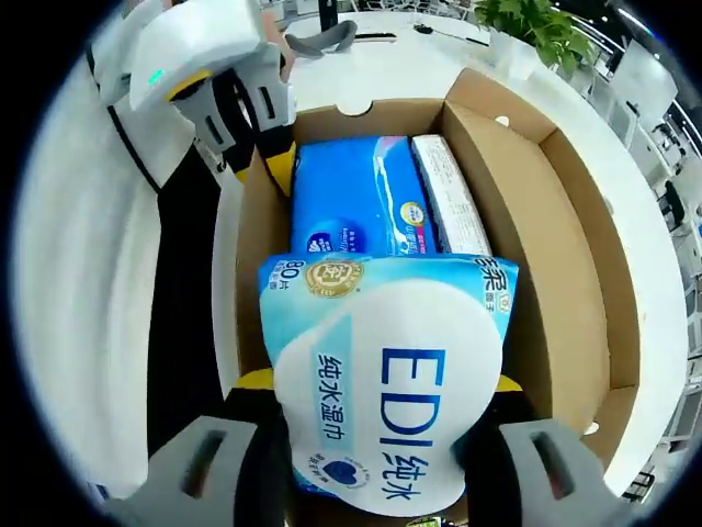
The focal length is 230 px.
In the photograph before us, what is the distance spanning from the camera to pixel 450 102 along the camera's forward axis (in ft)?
0.492

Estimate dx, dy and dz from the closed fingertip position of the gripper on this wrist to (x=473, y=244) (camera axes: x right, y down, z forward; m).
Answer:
(0.053, -0.071, 0.006)

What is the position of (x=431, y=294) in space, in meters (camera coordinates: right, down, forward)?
(0.017, 0.007, 0.063)

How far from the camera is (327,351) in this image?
66mm

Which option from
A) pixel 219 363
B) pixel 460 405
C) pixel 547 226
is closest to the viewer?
pixel 460 405

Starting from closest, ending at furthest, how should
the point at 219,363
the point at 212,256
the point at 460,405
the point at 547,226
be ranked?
the point at 460,405, the point at 547,226, the point at 219,363, the point at 212,256

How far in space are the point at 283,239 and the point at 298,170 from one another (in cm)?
5.7

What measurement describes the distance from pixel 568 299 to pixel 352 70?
0.493 meters

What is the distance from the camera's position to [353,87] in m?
0.303

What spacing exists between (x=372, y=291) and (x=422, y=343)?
0.021 m

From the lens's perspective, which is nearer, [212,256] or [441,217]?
[441,217]

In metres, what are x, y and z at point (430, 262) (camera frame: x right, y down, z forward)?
(0.020, -0.002, 0.074)

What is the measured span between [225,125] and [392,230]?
0.143 meters

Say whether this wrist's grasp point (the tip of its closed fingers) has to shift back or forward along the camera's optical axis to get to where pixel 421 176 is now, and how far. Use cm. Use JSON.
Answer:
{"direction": "forward", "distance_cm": 3.6}

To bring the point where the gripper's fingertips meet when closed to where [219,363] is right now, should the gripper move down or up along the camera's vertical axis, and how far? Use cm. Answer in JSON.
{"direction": "down", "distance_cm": 3.5}

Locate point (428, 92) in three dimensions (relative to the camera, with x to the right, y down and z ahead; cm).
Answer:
(9.7, -29.7, 29.9)

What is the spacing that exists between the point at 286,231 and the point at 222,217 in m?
0.110

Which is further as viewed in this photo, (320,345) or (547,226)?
(547,226)

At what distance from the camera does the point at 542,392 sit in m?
0.089

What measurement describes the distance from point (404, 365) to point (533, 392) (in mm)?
103

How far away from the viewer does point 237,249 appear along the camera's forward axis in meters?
0.110

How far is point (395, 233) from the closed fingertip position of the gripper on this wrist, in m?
0.079

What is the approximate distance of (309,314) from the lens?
0.070m

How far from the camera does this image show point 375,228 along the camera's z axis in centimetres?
14.3

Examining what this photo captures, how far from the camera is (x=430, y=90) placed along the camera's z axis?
0.993ft

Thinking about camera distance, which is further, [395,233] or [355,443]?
[395,233]

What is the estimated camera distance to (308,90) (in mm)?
304
